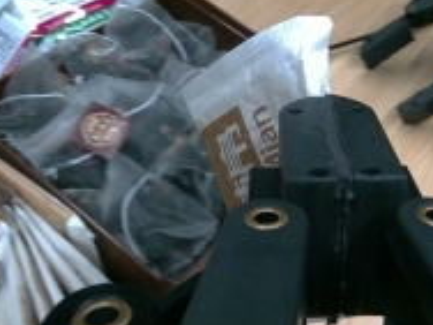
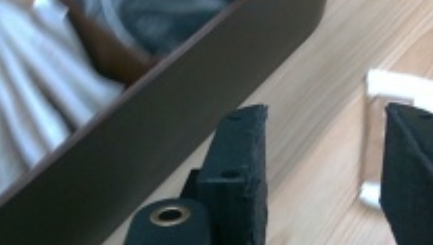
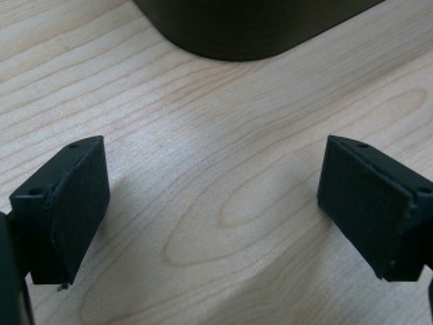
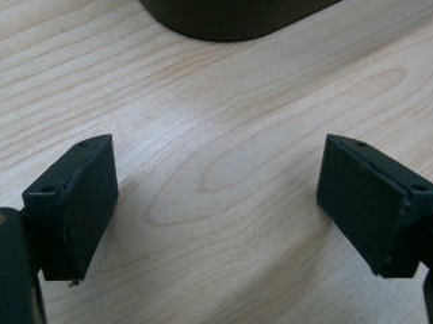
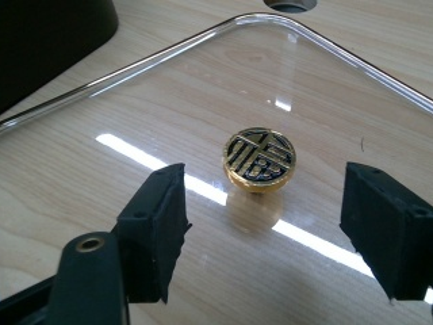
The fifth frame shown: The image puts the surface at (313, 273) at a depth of 5.0 inches.
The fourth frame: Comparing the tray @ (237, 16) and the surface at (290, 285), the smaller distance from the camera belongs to the surface at (290, 285).
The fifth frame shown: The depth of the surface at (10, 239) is 5.7 inches.
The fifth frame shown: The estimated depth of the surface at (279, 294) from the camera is 4.9 inches.
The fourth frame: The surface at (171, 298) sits 3.5 inches from the camera.
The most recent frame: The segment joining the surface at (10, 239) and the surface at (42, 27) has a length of 5.1 inches.
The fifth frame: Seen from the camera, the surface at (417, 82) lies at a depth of 7.7 inches.
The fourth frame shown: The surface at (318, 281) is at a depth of 3.7 inches.
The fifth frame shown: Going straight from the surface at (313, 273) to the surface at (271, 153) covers 2.2 inches.
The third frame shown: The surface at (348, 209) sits 3.2 inches from the camera.
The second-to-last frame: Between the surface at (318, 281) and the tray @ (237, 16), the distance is 4.1 inches.
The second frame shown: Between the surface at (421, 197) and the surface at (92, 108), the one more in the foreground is the surface at (421, 197).
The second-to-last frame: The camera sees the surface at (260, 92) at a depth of 4.8 inches.
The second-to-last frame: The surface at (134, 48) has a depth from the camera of 5.1 inches.
